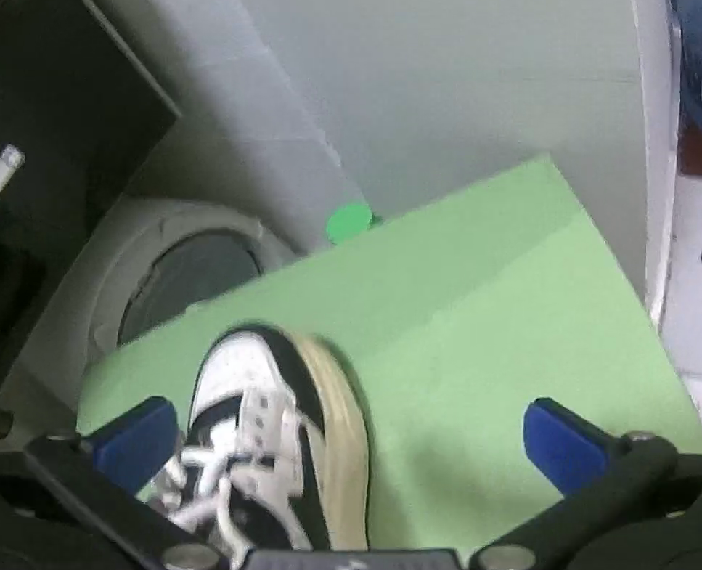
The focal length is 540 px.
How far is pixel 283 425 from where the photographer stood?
25.2 cm

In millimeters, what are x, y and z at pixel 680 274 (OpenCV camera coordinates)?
(421, -11, 598)

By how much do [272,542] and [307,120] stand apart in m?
0.38

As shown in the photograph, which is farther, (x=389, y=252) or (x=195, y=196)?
(x=195, y=196)

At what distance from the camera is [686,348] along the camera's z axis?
1.799ft

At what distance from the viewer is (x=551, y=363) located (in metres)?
0.29

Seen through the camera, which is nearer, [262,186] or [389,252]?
[389,252]

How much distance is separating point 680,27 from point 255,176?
683mm

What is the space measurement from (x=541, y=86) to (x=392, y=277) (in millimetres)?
166

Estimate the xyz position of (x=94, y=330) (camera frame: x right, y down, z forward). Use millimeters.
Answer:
(-254, 46, 491)

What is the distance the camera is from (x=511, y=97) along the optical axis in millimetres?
344

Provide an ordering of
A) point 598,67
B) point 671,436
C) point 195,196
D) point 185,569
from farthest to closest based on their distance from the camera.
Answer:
point 195,196 → point 598,67 → point 671,436 → point 185,569

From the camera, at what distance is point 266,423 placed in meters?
0.24

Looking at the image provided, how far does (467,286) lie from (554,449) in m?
0.24

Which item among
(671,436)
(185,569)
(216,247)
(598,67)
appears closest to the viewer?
(185,569)

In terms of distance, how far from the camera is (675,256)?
24.19 inches

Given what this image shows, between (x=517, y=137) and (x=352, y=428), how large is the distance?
0.777 ft

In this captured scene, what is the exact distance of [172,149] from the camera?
24.22 inches

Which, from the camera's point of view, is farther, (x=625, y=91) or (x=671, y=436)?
(x=625, y=91)

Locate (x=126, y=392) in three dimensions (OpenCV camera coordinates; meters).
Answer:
(-0.192, 0.093, 0.428)

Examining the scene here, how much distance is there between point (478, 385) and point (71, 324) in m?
0.41

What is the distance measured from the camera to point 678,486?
0.07 meters

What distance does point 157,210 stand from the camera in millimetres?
557
